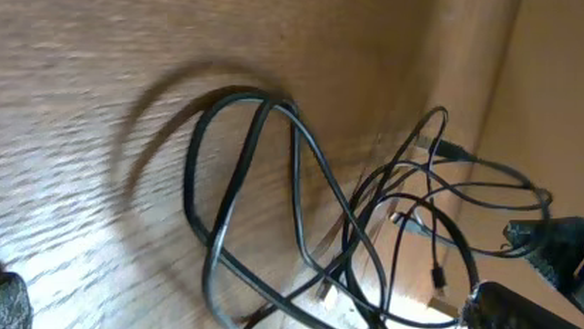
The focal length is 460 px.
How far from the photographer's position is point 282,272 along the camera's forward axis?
225mm

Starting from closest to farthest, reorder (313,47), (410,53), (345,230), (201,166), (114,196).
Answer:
1. (114,196)
2. (201,166)
3. (313,47)
4. (345,230)
5. (410,53)

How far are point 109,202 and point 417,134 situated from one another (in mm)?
324

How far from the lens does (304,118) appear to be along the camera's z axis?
196mm

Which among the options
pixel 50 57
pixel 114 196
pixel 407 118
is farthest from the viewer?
pixel 407 118

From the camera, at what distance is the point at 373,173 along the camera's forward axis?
0.312 meters

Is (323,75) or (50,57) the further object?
(323,75)

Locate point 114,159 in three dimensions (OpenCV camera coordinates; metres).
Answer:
(-0.043, -0.001, 0.109)

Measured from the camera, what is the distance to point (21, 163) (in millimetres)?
88

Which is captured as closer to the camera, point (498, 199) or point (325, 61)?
point (325, 61)

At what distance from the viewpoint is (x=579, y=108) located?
87.4 centimetres

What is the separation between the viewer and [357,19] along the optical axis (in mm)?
215

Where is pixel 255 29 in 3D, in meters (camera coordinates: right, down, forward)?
(-0.012, -0.043, 0.145)

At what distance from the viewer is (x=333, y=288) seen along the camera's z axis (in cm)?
30.5

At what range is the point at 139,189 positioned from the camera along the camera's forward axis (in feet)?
0.396

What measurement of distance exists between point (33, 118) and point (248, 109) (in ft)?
0.256

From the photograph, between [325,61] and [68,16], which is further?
[325,61]

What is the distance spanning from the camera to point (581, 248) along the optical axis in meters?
0.424

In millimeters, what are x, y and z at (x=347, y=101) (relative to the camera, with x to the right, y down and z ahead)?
(28, -32, 234)

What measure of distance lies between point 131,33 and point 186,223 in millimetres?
64

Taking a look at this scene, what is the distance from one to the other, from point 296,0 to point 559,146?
881 millimetres

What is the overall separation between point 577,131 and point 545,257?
0.564m

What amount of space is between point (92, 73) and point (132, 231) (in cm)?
4.6
